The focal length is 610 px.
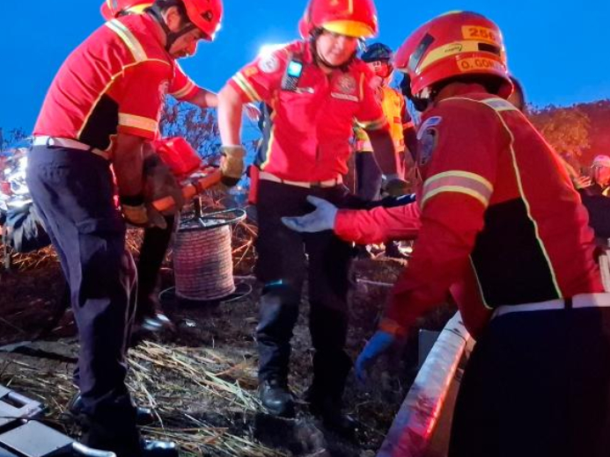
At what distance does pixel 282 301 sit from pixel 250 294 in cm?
321

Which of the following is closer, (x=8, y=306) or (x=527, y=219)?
(x=527, y=219)

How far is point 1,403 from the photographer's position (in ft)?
11.3

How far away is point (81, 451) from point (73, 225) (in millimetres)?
1123

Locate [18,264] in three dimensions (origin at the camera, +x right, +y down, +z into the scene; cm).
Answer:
(-364, 46, 789)

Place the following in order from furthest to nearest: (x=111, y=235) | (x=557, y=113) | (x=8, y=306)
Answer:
(x=557, y=113)
(x=8, y=306)
(x=111, y=235)

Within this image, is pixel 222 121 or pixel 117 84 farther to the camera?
pixel 222 121

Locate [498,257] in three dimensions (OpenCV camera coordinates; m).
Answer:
(0.72, 0.10, 2.22)

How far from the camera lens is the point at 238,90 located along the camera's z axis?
422cm

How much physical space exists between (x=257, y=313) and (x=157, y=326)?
135 centimetres

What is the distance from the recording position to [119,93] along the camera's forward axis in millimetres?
3440

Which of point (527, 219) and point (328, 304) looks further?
point (328, 304)

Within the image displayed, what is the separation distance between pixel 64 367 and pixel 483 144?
12.0 feet

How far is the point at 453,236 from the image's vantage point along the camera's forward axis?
2040 mm

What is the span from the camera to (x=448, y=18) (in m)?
2.43

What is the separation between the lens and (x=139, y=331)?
538cm

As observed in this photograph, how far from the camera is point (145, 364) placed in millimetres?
4840

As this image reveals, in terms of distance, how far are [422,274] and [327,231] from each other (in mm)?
2010

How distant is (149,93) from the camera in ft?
11.5

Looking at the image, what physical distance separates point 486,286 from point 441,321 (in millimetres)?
4609

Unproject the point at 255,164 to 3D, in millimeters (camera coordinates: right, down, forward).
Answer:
(-352, -462, 4362)

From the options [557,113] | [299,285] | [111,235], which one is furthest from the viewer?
[557,113]

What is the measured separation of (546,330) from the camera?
211cm
